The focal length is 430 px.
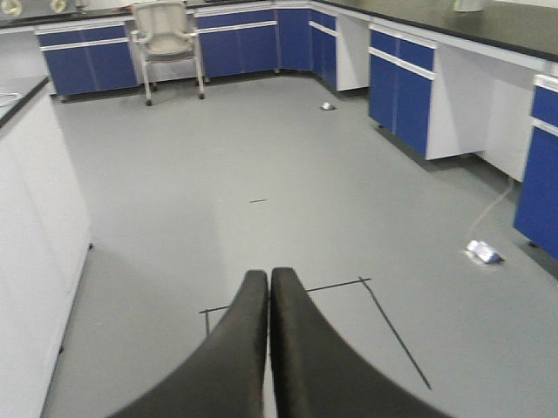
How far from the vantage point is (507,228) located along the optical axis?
1.821m

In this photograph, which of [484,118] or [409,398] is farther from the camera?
[484,118]

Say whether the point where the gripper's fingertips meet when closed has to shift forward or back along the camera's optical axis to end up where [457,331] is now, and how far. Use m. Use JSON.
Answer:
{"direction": "forward", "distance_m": 1.244}

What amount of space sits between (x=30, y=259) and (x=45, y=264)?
113 mm

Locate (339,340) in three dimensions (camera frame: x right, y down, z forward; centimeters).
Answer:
(1.3, 2.8, 8.1)

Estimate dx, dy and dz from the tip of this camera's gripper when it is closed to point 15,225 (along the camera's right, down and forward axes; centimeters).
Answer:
(-70.9, 6.9, 109.7)

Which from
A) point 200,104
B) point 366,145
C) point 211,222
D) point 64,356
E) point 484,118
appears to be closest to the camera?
point 64,356

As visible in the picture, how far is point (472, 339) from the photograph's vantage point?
1331mm

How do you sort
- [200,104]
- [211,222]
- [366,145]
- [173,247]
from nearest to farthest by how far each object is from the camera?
[173,247] → [211,222] → [366,145] → [200,104]

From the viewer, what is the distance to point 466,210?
196.1cm

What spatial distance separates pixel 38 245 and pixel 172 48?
2.721 m

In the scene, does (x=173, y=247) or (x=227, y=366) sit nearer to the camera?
(x=227, y=366)

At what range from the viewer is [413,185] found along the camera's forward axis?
2.208m

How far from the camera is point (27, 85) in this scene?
1.549 metres

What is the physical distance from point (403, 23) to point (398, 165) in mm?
742

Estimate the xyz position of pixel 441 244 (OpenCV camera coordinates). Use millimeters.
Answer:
(706, 222, 1760)

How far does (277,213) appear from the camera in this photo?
6.774ft

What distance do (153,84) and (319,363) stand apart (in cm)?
457.0

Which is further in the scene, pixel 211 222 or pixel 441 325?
pixel 211 222

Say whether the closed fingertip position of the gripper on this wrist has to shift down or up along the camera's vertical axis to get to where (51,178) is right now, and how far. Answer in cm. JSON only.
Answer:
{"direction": "up", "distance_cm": 7.2}

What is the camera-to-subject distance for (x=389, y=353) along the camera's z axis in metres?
1.315

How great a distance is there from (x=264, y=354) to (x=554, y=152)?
1620 mm

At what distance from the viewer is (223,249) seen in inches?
72.41

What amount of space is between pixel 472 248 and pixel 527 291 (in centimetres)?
26.1

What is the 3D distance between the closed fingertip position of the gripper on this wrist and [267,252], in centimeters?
168.8

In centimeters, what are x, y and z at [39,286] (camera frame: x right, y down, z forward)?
(-68.9, 29.4, 131.0)

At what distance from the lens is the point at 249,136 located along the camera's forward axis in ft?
9.805
